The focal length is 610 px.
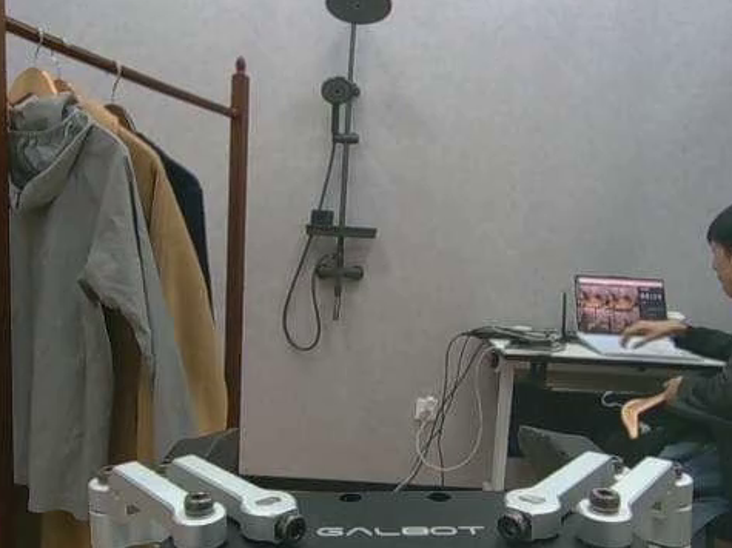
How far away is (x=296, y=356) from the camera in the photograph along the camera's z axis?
2.469 m

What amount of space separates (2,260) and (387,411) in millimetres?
1774

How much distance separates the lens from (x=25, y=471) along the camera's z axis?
39.32 inches

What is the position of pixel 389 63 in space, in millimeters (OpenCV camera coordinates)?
(88, -820, 2407)

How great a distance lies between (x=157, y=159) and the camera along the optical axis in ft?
3.232

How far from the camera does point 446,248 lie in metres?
2.453

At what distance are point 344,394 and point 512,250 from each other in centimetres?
89.8

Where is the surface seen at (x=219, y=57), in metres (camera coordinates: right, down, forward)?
(-0.575, -0.848, 2.395)

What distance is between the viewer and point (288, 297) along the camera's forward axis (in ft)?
8.051

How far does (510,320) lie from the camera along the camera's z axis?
8.117 ft

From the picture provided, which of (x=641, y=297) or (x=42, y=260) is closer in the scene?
(x=42, y=260)

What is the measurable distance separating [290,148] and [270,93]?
0.749 ft

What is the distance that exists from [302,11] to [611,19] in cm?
119.4

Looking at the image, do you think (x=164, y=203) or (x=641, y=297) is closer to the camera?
(x=164, y=203)

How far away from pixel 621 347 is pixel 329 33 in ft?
5.232

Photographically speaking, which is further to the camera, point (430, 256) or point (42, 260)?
point (430, 256)

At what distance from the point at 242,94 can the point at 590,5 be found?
1537 mm

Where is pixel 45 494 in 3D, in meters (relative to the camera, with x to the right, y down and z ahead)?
(-0.511, 0.353, 0.934)

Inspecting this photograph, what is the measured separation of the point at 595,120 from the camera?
2430mm

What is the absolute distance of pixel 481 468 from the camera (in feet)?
8.131

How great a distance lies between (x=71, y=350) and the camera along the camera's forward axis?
0.943 m
